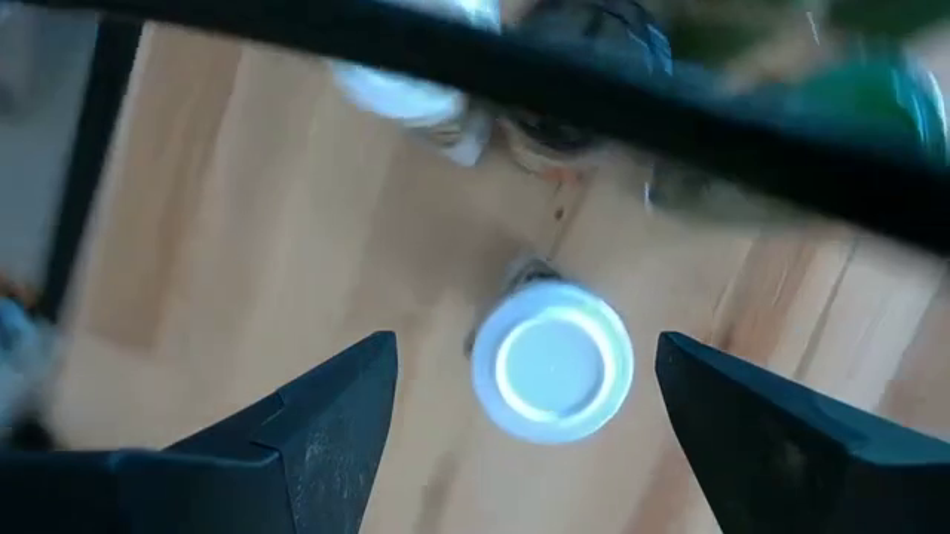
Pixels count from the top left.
State the distance between the gripper fingertips and the white-lidded jar.
~2.6 cm
